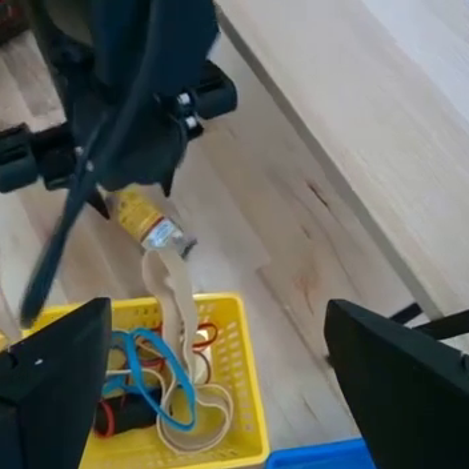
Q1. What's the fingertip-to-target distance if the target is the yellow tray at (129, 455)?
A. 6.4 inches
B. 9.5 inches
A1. B.

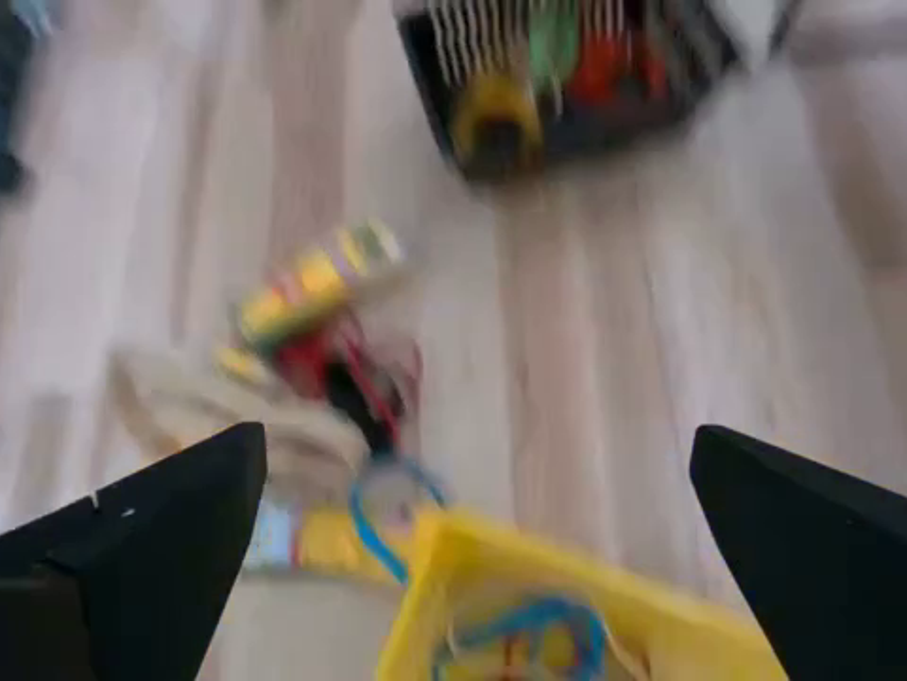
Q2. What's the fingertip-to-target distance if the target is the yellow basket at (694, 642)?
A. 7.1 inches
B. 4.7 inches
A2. A.

